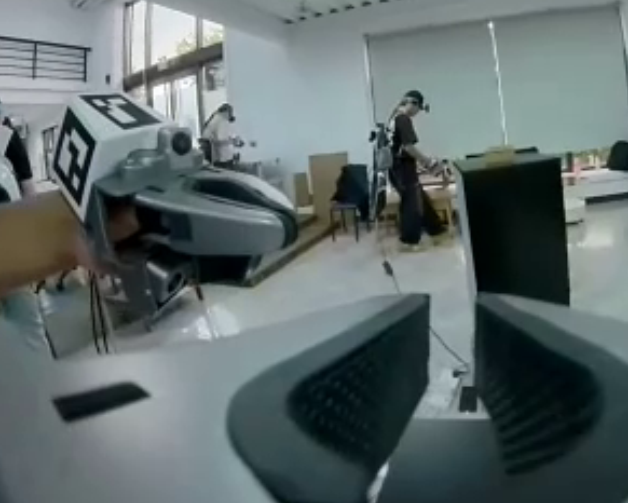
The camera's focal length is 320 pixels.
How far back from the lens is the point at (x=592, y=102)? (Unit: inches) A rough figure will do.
101
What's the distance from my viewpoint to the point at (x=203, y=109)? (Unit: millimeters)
5765
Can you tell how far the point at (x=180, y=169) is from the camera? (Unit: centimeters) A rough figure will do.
26
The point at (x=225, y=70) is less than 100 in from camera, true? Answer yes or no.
No.
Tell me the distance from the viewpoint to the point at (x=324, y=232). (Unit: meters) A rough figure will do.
4.18
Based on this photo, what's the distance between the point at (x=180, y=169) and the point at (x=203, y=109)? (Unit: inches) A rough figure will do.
248
